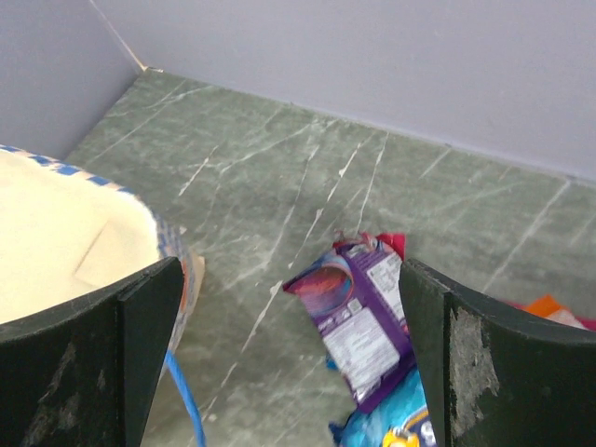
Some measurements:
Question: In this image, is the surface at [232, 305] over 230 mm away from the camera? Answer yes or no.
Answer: Yes.

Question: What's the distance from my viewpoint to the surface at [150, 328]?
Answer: 118 mm.

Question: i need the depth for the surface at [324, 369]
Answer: 415 mm.

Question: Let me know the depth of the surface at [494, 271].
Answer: 425 mm.

